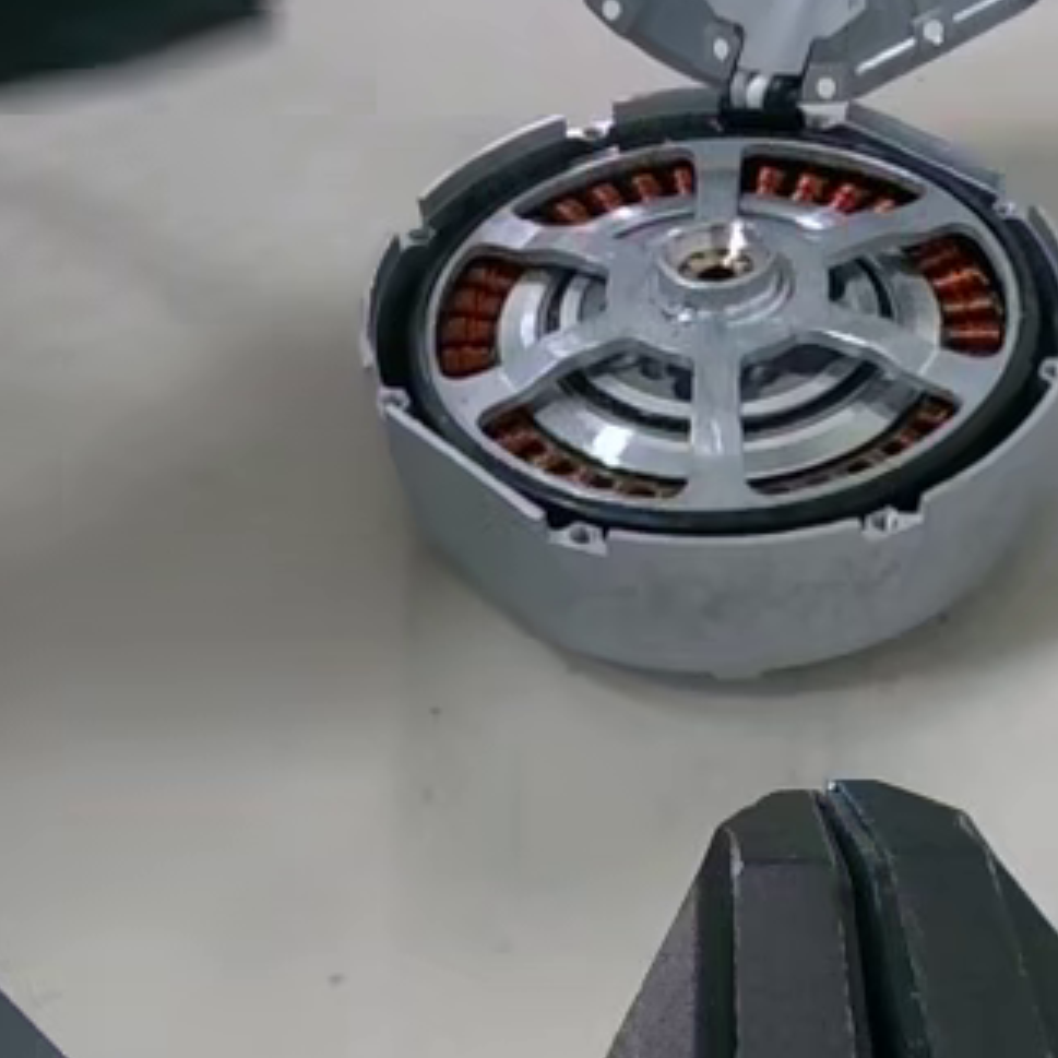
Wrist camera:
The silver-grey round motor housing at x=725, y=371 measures 3.4 inches across.
